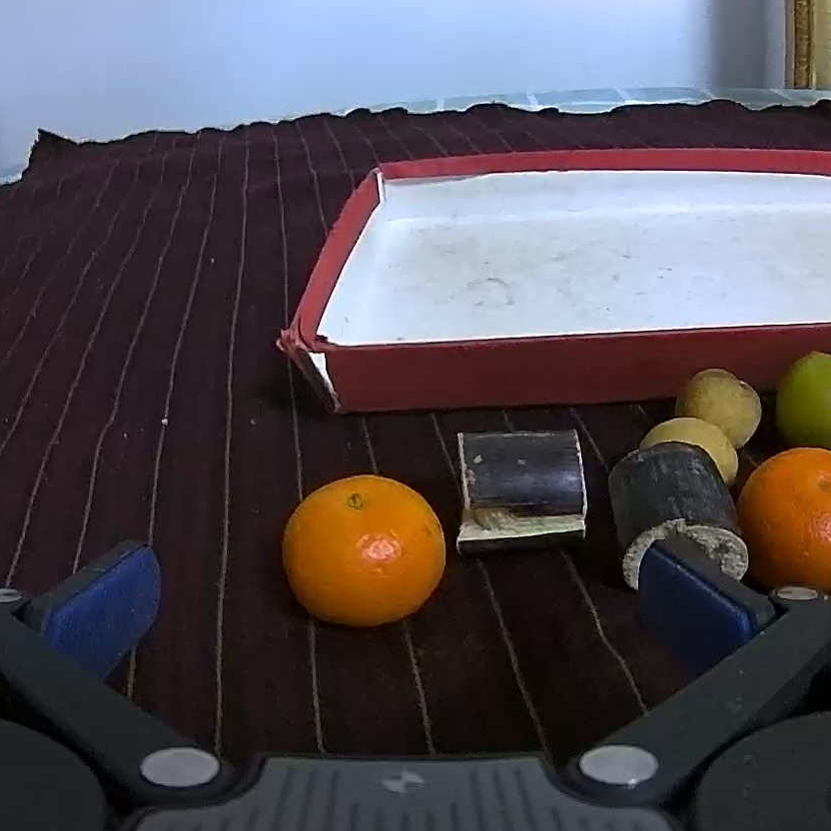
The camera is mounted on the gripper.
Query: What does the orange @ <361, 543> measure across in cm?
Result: Around 4.0cm
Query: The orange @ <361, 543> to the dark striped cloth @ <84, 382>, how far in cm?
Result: Around 18.9cm
